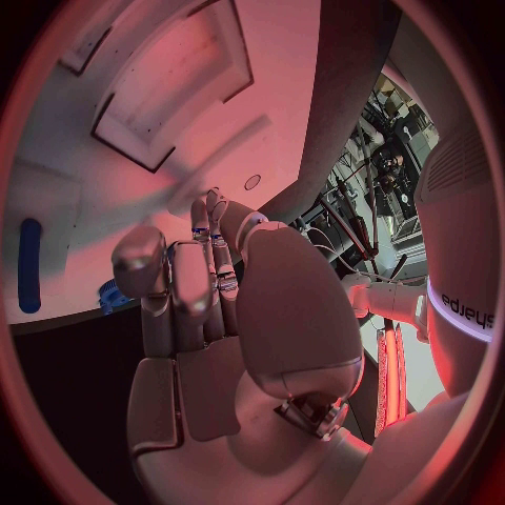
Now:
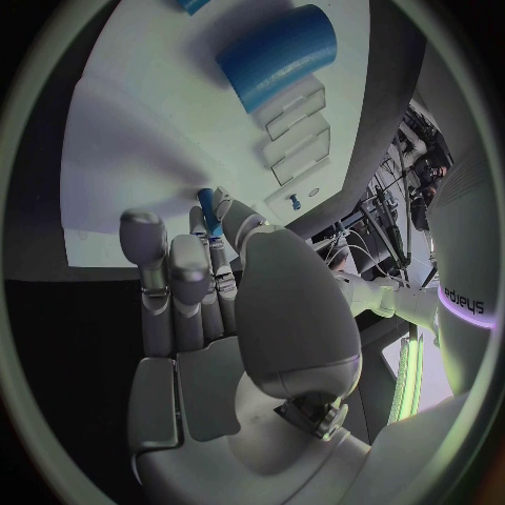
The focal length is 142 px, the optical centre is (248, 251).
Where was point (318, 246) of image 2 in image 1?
hidden
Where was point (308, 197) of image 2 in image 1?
[246, 193]
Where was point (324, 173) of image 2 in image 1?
[264, 149]
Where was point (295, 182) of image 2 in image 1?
[207, 169]
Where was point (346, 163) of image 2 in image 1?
[301, 136]
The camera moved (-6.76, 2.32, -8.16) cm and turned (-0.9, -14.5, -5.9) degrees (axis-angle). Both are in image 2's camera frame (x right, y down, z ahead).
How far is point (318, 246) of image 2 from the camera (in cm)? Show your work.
Same point in image 1: hidden, so can't triangulate
Depth by eye ≈ 161.5 cm
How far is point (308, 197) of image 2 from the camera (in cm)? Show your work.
Same point in image 1: (246, 193)
Lens distortion: too large to triangulate
Depth by eye ≈ 25.0 cm
